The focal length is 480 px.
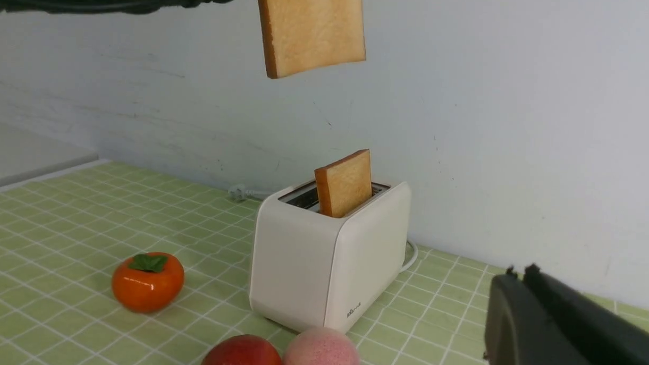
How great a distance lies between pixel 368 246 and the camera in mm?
567

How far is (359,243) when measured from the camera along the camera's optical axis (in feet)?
1.774

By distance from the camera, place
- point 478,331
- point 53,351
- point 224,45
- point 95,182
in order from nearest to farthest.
point 53,351, point 478,331, point 224,45, point 95,182

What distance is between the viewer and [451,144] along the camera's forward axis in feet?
2.570

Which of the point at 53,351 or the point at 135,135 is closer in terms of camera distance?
the point at 53,351

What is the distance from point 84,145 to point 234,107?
522 mm

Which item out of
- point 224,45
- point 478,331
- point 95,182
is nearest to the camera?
point 478,331

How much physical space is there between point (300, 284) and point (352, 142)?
386mm

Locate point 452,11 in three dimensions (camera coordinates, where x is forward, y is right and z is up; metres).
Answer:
(0.724, 0.190, 0.255)

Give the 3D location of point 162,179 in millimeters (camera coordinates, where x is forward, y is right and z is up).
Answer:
(1114, -371, 6)

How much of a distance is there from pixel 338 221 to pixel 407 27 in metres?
0.389

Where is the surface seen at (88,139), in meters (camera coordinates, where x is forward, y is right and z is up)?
(1.247, -0.601, 0.109)

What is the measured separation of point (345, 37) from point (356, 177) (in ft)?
0.581

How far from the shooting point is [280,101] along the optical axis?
921mm

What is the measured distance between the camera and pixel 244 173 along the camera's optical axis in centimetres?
102.2

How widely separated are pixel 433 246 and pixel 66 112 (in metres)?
0.991

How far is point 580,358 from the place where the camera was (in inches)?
3.13

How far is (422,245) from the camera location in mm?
862

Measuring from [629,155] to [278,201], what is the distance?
19.21 inches

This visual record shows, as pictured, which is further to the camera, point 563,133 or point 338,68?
point 338,68

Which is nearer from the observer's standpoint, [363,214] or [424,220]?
[363,214]

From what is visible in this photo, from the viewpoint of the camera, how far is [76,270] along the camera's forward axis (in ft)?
2.371

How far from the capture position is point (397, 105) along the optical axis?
810 millimetres
